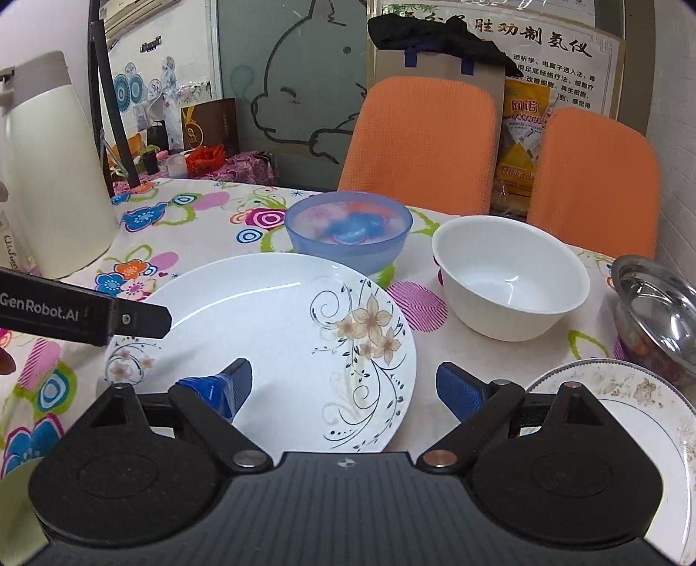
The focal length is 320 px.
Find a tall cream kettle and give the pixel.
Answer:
(48, 174)

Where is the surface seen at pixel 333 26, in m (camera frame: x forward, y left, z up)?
(1.018, 0.059, 1.053)

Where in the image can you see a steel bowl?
[657, 314]

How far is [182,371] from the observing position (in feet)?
0.587

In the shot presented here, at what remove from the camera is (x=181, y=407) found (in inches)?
2.81

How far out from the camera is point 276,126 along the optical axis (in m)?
1.403

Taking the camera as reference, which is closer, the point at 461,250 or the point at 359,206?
the point at 461,250

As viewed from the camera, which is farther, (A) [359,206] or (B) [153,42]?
(B) [153,42]

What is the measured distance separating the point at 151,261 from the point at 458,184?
62.4cm

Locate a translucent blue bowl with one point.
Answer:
(348, 235)

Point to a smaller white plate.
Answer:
(664, 461)

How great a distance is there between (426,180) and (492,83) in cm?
44.9

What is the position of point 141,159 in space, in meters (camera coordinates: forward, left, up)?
(1.421, 1.135, 0.683)

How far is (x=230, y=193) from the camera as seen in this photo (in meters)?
0.411

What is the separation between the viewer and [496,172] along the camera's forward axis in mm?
941

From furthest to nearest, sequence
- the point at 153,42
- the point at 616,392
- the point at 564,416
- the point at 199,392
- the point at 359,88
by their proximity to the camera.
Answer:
the point at 153,42 > the point at 359,88 > the point at 616,392 > the point at 199,392 > the point at 564,416

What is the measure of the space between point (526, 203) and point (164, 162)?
60.61 inches

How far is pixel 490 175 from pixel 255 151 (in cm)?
117.2

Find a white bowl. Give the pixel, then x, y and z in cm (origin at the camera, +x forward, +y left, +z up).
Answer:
[509, 283], at (23.6, -12.8, 0.1)

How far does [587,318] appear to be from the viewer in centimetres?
21.2

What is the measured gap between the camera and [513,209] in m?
0.871

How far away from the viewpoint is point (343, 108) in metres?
1.240
